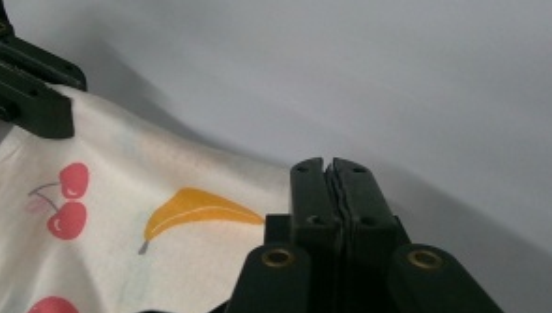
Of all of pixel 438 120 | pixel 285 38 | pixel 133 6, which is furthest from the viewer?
pixel 133 6

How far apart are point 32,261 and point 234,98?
0.108 m

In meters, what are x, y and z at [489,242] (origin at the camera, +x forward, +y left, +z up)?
(0.104, -0.056, -0.022)

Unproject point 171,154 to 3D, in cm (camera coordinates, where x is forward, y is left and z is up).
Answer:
(15.3, 3.9, 0.1)

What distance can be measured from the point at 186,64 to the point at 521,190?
14.9 cm

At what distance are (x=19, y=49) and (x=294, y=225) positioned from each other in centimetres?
16.4

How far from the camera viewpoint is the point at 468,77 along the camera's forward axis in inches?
5.03

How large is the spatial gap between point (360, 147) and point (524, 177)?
4.8 cm

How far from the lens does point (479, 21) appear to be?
0.446 ft

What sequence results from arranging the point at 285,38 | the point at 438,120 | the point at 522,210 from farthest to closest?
1. the point at 285,38
2. the point at 438,120
3. the point at 522,210

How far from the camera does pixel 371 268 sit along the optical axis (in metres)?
0.075

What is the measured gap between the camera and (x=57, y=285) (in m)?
0.157

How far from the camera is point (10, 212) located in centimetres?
18.1

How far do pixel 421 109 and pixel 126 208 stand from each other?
0.118 meters

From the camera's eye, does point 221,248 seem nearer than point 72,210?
Yes

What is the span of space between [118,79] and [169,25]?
39 millimetres

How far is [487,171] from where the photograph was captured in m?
0.112

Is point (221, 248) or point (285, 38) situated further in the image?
point (285, 38)

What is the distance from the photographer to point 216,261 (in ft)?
0.405

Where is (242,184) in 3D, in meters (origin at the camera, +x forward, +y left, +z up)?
(0.130, 0.011, -0.009)

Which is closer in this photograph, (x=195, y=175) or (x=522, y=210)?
(x=522, y=210)

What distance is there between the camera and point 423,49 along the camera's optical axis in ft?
0.460

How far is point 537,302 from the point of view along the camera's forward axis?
0.093 metres
